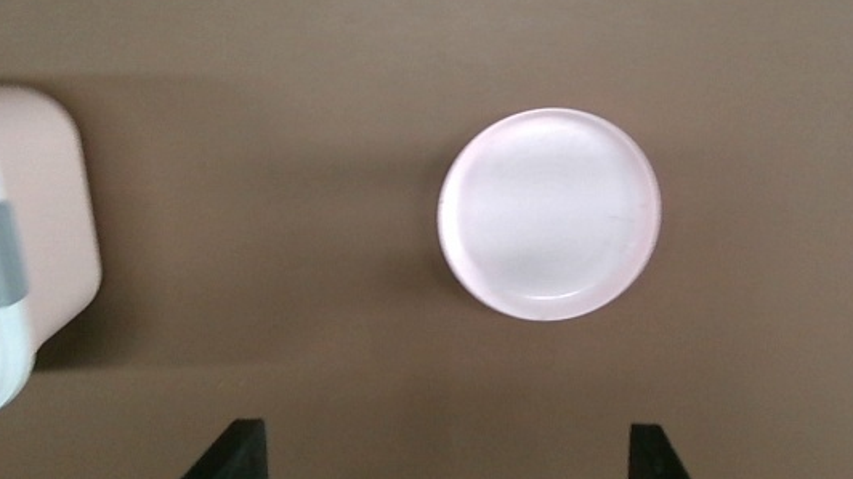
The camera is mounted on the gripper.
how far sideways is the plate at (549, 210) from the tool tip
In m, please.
right by 0.061 m
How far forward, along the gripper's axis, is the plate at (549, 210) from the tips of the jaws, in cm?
37.8 cm
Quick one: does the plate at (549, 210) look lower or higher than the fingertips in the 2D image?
higher
